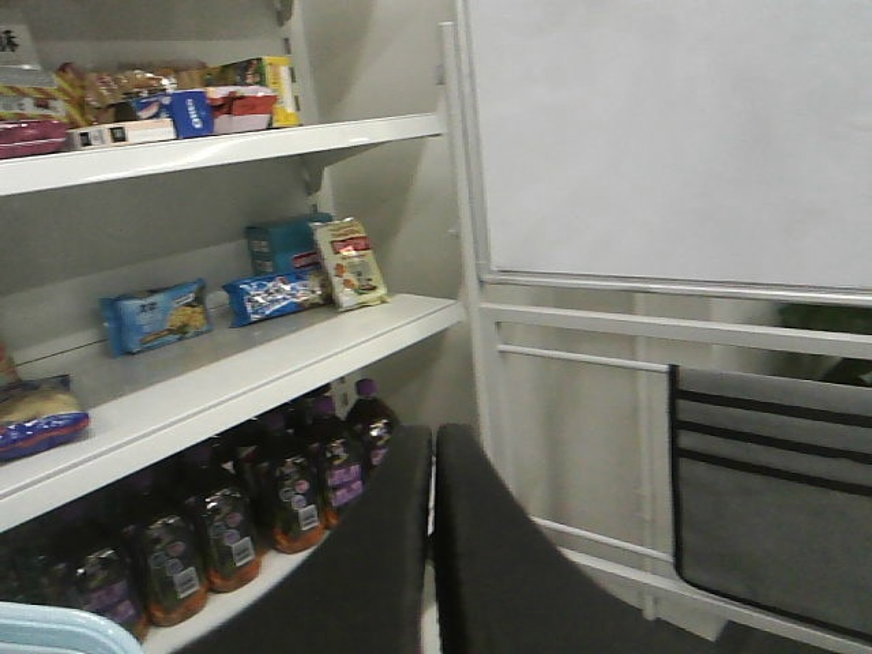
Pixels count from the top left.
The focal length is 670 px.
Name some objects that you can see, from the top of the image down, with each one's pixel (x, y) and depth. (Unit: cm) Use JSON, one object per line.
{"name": "red package", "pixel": [32, 136], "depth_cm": 70.7}
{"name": "white board", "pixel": [694, 141], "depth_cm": 70.0}
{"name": "teal box", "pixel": [288, 245], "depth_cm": 117.6}
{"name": "beige snack bag", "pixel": [344, 247], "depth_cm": 113.4}
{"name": "blue snack bag", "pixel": [275, 294], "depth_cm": 112.3}
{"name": "blue snack bag", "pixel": [138, 322], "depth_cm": 100.2}
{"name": "dark plastic bottle", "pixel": [374, 423], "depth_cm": 105.2}
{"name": "dark plastic bottle", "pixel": [339, 454], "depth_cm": 101.4}
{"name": "gray towel", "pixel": [771, 477], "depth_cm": 74.9}
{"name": "dark plastic bottle", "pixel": [290, 484], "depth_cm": 97.8}
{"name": "dark plastic bottle", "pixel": [214, 500], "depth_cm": 90.7}
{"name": "dark plastic bottle", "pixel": [161, 540], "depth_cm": 85.9}
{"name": "dark plastic bottle", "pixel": [102, 583], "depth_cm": 81.0}

